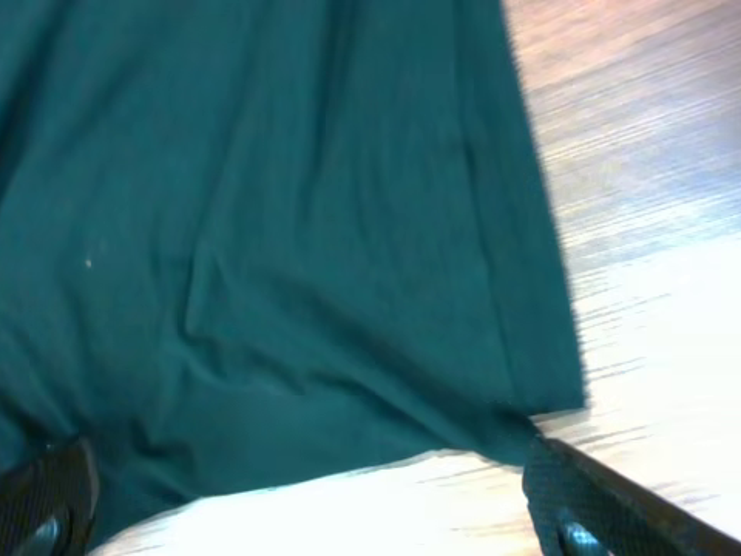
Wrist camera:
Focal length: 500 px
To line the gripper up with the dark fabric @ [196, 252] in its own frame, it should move 3.3 in left and 2.0 in down.
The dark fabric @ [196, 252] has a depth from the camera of 13.0 in.
